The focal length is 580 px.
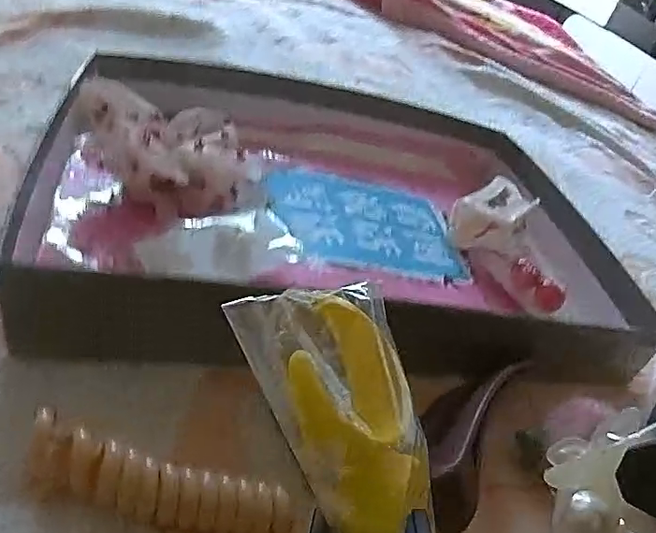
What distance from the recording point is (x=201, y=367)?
201 millimetres

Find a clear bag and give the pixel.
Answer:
[355,413]

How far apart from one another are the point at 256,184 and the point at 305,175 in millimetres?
62

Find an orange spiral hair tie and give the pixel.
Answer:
[163, 488]

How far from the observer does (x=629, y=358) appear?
261 mm

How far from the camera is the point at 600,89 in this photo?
3.092 feet

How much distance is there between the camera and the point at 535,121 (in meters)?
0.656

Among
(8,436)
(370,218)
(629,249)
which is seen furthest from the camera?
(629,249)

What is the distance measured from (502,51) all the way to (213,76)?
2.058 feet

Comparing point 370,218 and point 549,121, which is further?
point 549,121

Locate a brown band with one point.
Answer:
(467, 441)

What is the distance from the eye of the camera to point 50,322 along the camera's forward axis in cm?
17.7

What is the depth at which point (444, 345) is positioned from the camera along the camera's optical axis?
224mm

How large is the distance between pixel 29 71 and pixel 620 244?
49.1 centimetres

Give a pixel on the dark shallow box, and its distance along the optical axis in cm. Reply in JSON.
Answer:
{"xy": [144, 334], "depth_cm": 18.9}

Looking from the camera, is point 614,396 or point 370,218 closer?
point 614,396

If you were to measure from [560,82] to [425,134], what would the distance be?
0.603 meters

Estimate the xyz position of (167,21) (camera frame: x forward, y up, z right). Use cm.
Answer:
(51.5, 24.6, -15.5)

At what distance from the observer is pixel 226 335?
197 mm

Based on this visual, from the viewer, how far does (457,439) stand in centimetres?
17.5

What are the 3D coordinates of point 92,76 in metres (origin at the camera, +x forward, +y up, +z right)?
(0.325, 0.124, -0.144)
